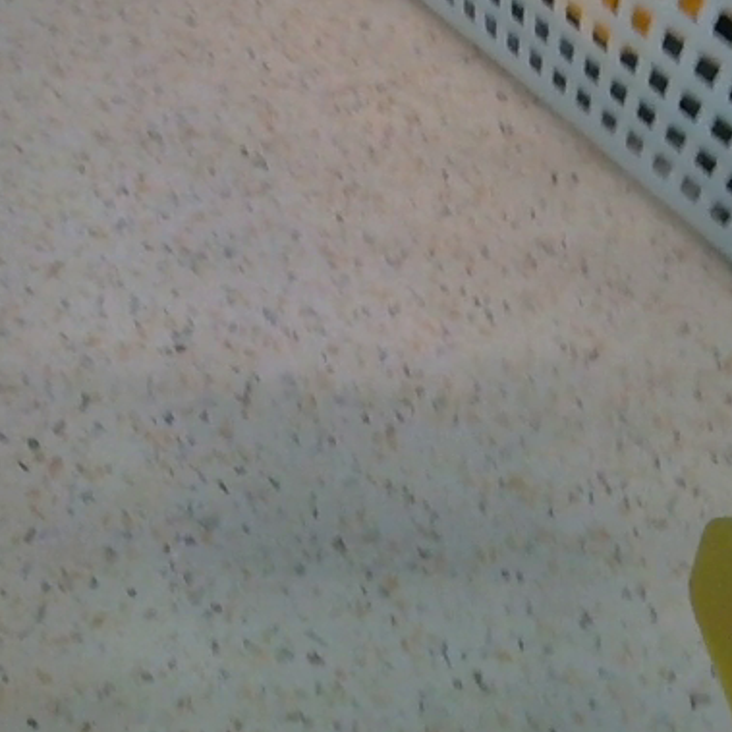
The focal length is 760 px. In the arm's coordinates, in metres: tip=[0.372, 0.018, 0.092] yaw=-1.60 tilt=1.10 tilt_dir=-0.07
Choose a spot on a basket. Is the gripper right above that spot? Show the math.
Basket: at (729, 43)
Where the gripper would land: (288, 671)
Error right in the image: about 0.096 m
Error up in the image: about 0.115 m
Image right, in the arm's axes = (cos(yaw), sin(yaw)) = (cos(-1.60), sin(-1.60)) = (-0.029, -1.000)
Image up, in the arm's axes = (-sin(yaw), cos(yaw)) = (1.000, -0.029)
Move = error right * image right + error up * image up = 0.096 * (-0.029, -1.000) + 0.115 * (1.000, -0.029) = (0.112, -0.099) m
New position = tip + move = (0.372, 0.018) + (0.112, -0.099) = (0.484, -0.081) m
Length of the move = sqrt(0.112^2 + (-0.099)^2) = 0.149 m
Lined up (within 0.02 m)? 0.149 >= 0.02, so no
